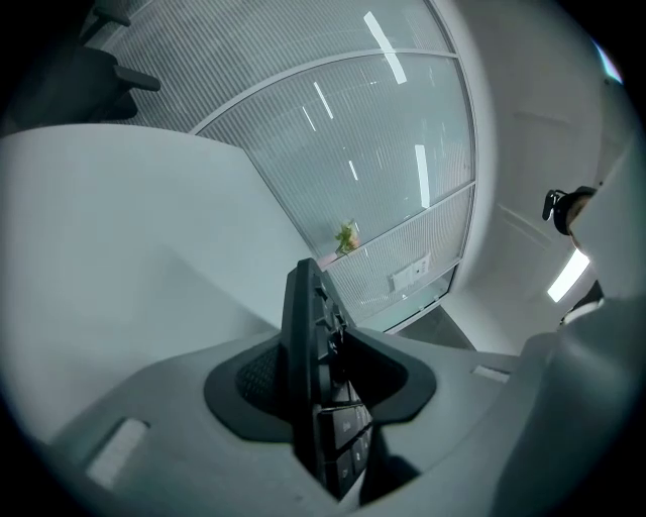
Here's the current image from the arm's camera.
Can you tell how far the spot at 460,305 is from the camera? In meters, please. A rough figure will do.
2.42 m
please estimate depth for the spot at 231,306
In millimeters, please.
174 mm
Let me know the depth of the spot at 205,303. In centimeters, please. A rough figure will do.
14 cm
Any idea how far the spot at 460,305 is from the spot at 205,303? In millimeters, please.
3805 mm
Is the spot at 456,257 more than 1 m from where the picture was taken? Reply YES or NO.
YES
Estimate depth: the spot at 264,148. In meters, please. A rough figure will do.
0.63 m
